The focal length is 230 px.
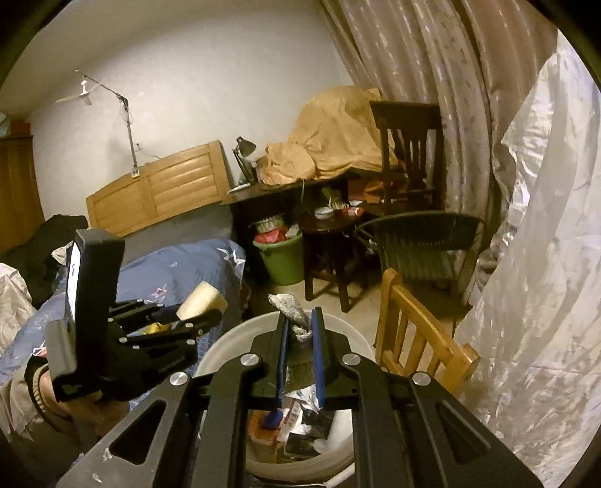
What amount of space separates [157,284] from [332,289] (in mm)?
941

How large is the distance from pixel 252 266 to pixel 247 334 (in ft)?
3.736

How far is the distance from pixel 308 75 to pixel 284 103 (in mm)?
381

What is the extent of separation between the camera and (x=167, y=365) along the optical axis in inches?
4.98

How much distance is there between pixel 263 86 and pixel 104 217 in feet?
6.222

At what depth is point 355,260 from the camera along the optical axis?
1236 millimetres

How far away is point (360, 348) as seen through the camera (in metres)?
0.285

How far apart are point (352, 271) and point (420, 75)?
1.138 metres

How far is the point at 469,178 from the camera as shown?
0.726 meters

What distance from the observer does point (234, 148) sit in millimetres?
1768

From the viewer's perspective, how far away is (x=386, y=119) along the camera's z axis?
796 mm

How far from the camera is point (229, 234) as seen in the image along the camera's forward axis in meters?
1.085

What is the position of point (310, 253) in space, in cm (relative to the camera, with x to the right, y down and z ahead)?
(5.7, -1.3, 129.8)

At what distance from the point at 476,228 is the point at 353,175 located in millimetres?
820

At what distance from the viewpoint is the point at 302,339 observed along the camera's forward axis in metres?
0.103

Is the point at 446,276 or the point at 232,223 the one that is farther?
the point at 232,223

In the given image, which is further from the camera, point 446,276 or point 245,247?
point 245,247

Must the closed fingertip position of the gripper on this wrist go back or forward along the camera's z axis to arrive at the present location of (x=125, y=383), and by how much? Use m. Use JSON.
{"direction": "back", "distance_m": 0.032}

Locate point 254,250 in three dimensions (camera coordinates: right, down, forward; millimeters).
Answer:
(-283, -31, 1428)

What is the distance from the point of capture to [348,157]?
3.988 ft

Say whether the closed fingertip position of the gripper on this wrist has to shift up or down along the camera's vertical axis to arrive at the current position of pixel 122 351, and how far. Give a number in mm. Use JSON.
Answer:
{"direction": "down", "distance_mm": 30}

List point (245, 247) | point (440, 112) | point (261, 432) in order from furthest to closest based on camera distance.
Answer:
point (245, 247), point (440, 112), point (261, 432)

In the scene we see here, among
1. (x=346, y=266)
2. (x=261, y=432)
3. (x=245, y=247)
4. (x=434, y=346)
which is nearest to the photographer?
(x=434, y=346)

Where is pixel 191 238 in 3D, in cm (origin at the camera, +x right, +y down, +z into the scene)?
(-55.5, -9.1, 108.9)

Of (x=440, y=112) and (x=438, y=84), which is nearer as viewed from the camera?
(x=438, y=84)

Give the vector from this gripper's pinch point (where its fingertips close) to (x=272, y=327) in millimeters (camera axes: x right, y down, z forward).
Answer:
(-46, 82, 240)

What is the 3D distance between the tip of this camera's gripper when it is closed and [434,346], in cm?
26.6
